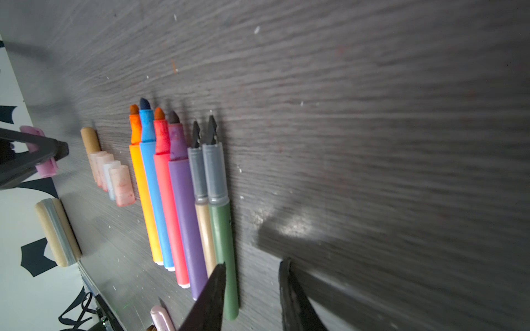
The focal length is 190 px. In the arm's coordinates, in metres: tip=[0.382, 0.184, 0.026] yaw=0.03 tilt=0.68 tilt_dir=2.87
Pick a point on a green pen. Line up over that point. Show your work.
Green pen: at (222, 229)
Spot straight below the gripper: (262, 262)
Offset right in the picture ~ -0.021 m
Offset up in the picture ~ 0.017 m
Picture right, in the arm's axes = (cos(yaw), sin(yaw)) = (cos(0.03), sin(0.03)) = (1.000, 0.030)
Picture up, in the arm's axes = (-sin(yaw), cos(yaw)) = (-0.030, 1.000)
Move = offset right * picture right + offset up * picture up = -0.021 * (1.000, 0.030) + 0.017 * (-0.030, 1.000) = (-0.022, 0.016) m
Goal = tip + move = (0.382, 0.184) + (-0.022, 0.016) = (0.360, 0.200) m
Length of the move = sqrt((-0.022)**2 + 0.016**2) = 0.027 m
Lined up before the move (within 0.02 m)? 0.027 >= 0.02, so no
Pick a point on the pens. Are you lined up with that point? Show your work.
Pens: at (180, 205)
Spot straight below the gripper: (262, 262)
Offset right in the picture ~ -0.051 m
Offset up in the picture ~ 0.023 m
Picture right, in the arm's axes = (cos(yaw), sin(yaw)) = (cos(0.03), sin(0.03)) = (1.000, 0.030)
Picture up, in the arm's axes = (-sin(yaw), cos(yaw)) = (-0.030, 1.000)
Move = offset right * picture right + offset up * picture up = -0.051 * (1.000, 0.030) + 0.023 * (-0.030, 1.000) = (-0.052, 0.021) m
Goal = tip + move = (0.382, 0.184) + (-0.052, 0.021) = (0.330, 0.205) m
Length of the move = sqrt((-0.052)**2 + 0.021**2) = 0.056 m
Lined up (within 0.02 m)? 0.056 >= 0.02, so no
